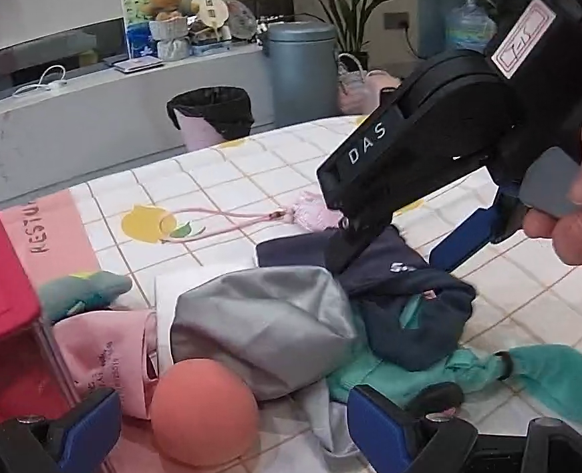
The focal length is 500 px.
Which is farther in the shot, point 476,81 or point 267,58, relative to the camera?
point 267,58

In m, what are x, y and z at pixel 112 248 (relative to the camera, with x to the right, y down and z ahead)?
(-0.139, 0.009, 0.375)

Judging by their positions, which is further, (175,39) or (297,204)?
(175,39)

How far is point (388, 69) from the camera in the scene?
2.444 m

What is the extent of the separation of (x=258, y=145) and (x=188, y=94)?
1055mm

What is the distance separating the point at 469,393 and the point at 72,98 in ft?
5.092

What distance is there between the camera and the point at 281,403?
0.240 m

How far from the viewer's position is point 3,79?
153.2cm

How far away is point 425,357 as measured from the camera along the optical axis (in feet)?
0.752

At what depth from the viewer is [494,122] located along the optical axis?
0.600ft

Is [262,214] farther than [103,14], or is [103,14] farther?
[103,14]

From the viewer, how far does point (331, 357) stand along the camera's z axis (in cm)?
22.3

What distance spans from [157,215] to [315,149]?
190 millimetres

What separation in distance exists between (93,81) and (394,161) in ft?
5.241

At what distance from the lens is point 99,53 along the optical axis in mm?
1695

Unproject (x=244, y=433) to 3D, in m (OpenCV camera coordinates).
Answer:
(-0.020, 0.087, 0.209)

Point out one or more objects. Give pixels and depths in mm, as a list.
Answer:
- salmon foam ball [205,412]: 200 mm
- bin [212,115]: 1380 mm
- silver-grey pouch [265,322]: 217 mm
- navy drawstring bag [405,292]: 249 mm
- pink cloth [105,352]: 227 mm
- lemon-print tablecloth [532,298]: 301 mm

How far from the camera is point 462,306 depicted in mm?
244
